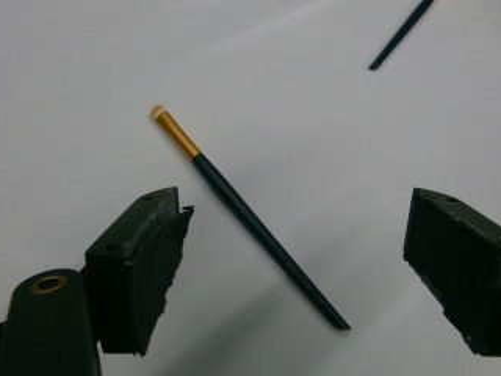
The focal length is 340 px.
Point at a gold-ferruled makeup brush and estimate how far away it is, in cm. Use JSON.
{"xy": [215, 179], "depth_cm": 17.8}
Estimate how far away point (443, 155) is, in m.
0.20
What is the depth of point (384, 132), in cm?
20.7
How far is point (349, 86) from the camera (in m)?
0.22
